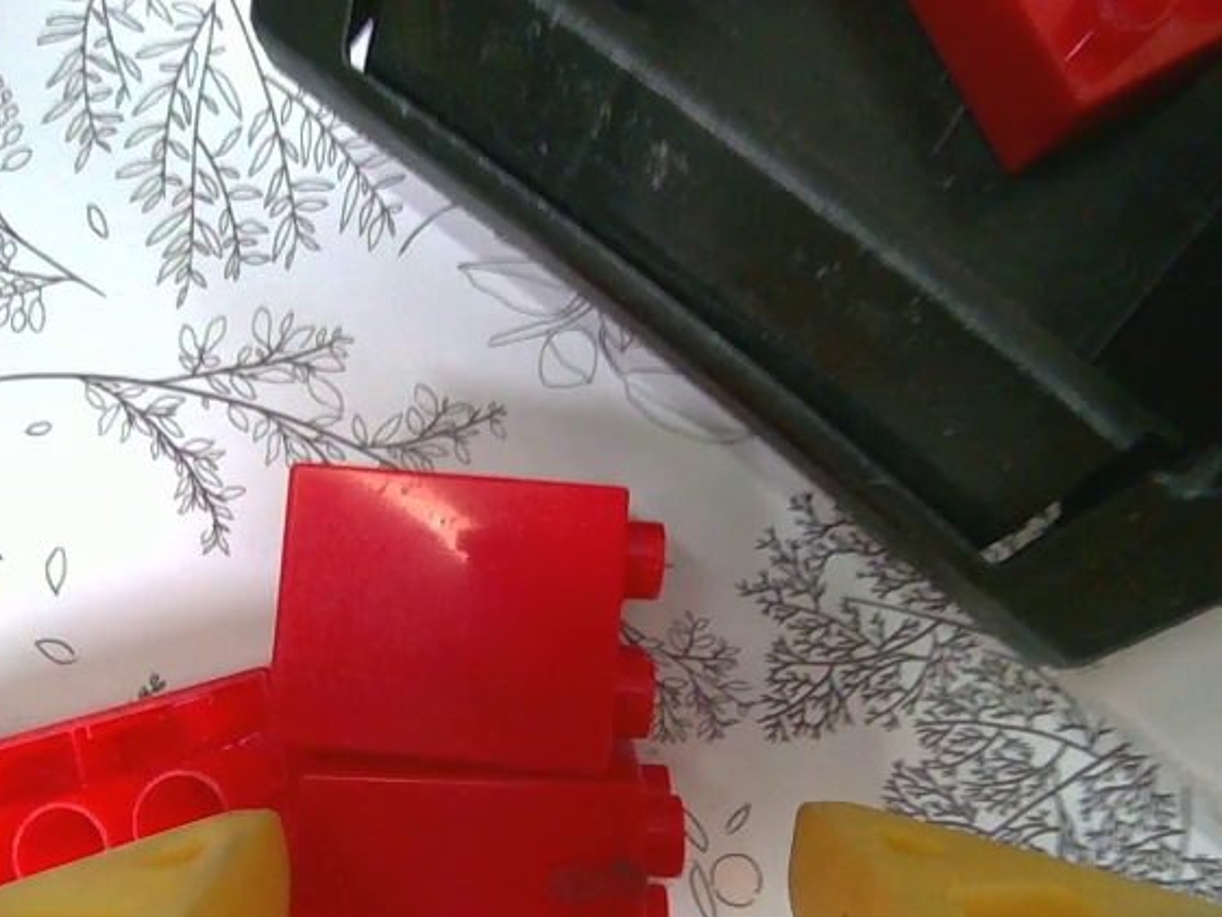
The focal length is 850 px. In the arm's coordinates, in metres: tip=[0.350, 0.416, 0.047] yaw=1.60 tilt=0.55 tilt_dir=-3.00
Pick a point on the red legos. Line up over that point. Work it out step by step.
Red legos: at (449, 632)
Going straight down, the gripper lands at: (542, 846)
Error right in the picture ≈ -0.009 m
Error up in the picture ≈ 0.024 m
Picture right, in the arm's axes = (cos(yaw), sin(yaw)) = (cos(1.60), sin(1.60)) = (-0.029, 1.000)
Picture up, in the arm's axes = (-sin(yaw), cos(yaw)) = (-1.000, -0.029)
Move = error right · picture right + error up · picture up = -0.009 · (-0.029, 1.000) + 0.024 · (-1.000, -0.029) = (-0.024, -0.010) m
New position = tip + move = (0.350, 0.416) + (-0.024, -0.010) = (0.326, 0.406) m
Distance to move = √((-0.024)² + (-0.010)²) = 0.026 m
Lined up before moving (within 0.02 m)? 0.026 ≥ 0.02, so no
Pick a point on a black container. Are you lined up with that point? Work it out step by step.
Black container: at (743, 284)
Going straight down, the gripper lands at: (542, 846)
Error right in the picture ≈ 0.023 m
Error up in the picture ≈ 0.059 m
Picture right, in the arm's axes = (cos(yaw), sin(yaw)) = (cos(1.60), sin(1.60)) = (-0.029, 1.000)
Picture up, in the arm's axes = (-sin(yaw), cos(yaw)) = (-1.000, -0.029)
Move = error right · picture right + error up · picture up = 0.023 · (-0.029, 1.000) + 0.059 · (-1.000, -0.029) = (-0.060, 0.021) m
New position = tip + move = (0.350, 0.416) + (-0.060, 0.021) = (0.290, 0.437) m
Distance to move = √((-0.060)² + 0.021²) = 0.064 m
Lined up (within 0.02 m)? 0.064 ≥ 0.02, so no
